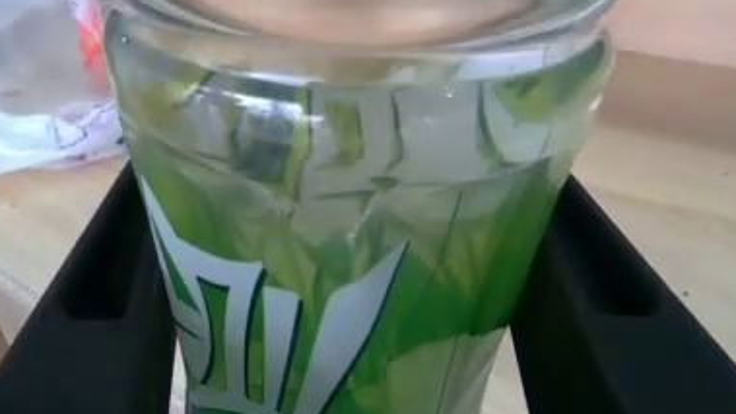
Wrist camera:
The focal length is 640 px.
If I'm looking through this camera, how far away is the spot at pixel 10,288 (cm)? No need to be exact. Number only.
42

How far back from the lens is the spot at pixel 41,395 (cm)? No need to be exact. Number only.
7

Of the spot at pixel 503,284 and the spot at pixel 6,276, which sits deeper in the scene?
spot at pixel 6,276

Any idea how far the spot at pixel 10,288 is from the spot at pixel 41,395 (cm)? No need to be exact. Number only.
41

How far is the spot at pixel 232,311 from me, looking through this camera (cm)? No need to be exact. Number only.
9

